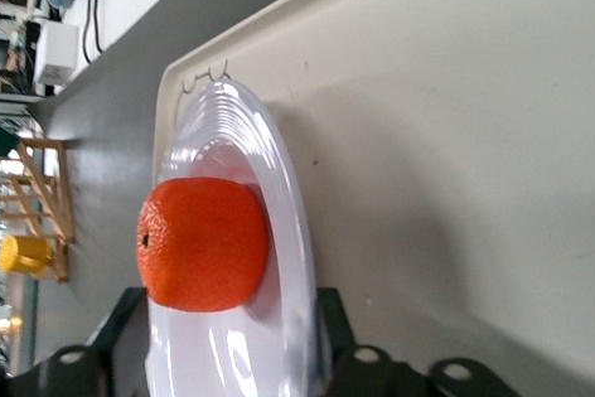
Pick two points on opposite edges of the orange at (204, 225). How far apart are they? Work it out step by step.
True size ≈ 6.3 cm
Edge pixels: (204, 177), (204, 311)
Size in the image = 311 - 177 = 134 px
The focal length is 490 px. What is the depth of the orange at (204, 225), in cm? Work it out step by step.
Distance = focal length × true size / size in the image = 490 × 6.3 / 134 = 23.0 cm
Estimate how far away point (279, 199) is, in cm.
16.6
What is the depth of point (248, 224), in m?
0.225
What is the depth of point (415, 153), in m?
0.168
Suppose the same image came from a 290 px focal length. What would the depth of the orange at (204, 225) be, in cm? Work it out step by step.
Distance = focal length × true size / size in the image = 290 × 6.3 / 134 = 13.6 cm
